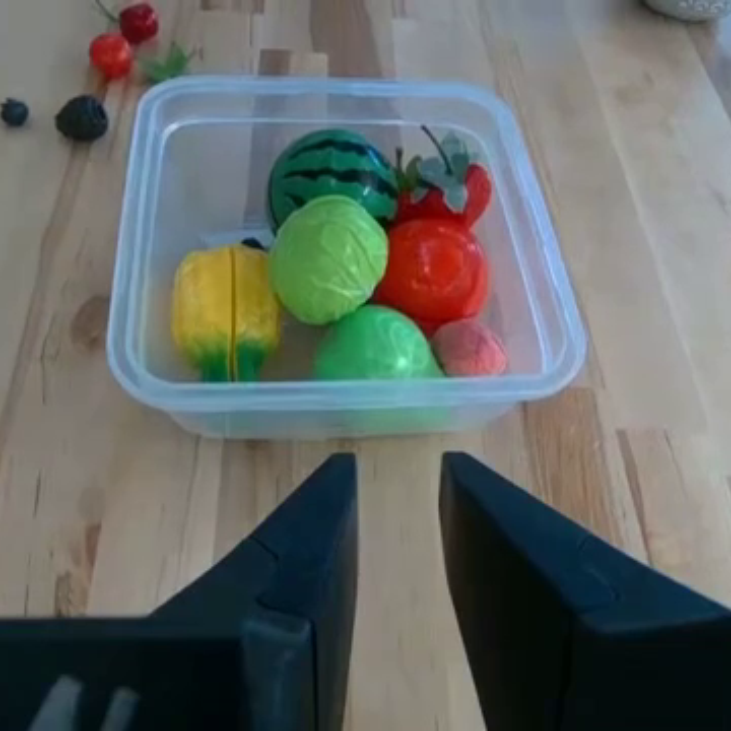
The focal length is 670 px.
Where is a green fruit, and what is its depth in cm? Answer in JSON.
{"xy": [329, 242], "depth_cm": 25.6}
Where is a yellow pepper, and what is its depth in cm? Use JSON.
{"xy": [222, 305], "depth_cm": 26.8}
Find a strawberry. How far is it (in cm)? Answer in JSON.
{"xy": [443, 181], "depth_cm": 30.4}
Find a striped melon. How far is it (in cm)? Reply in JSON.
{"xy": [329, 163], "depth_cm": 29.4}
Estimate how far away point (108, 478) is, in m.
0.270
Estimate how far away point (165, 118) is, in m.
0.301
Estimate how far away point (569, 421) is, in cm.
30.6
